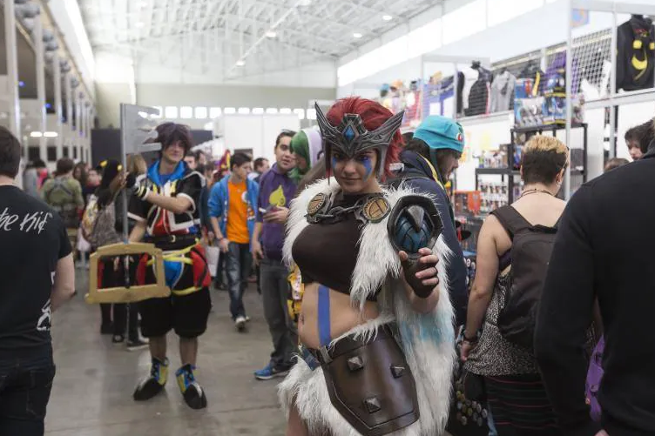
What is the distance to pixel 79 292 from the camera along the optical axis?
8040 mm

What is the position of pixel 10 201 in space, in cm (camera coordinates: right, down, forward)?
(-107, -6, 216)

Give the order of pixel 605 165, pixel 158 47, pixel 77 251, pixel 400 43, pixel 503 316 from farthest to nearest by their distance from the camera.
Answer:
pixel 158 47, pixel 400 43, pixel 77 251, pixel 605 165, pixel 503 316

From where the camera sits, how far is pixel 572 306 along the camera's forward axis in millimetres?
1254

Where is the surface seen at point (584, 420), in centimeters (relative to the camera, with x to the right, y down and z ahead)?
(53, 42, 130)

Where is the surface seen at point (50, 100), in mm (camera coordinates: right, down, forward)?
(-8548, -3624, 19639)

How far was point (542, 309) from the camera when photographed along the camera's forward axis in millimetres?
1308

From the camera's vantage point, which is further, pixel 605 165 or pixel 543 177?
pixel 605 165

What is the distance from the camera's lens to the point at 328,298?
188 cm

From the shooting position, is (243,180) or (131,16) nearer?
(243,180)

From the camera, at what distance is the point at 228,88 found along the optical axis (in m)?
28.4

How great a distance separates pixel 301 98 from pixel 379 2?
8.72 m

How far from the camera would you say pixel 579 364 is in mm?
1280

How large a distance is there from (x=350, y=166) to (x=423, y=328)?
52cm

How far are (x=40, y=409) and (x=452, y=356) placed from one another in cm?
143

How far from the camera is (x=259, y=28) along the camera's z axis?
26.7m

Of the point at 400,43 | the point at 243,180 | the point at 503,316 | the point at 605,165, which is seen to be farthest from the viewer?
the point at 400,43

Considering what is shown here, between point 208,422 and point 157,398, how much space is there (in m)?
0.58

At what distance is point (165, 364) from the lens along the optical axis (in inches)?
161

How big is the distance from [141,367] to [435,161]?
315 cm

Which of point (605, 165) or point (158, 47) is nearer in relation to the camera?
point (605, 165)

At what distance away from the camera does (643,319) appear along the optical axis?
3.87 feet

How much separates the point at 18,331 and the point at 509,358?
5.48 feet
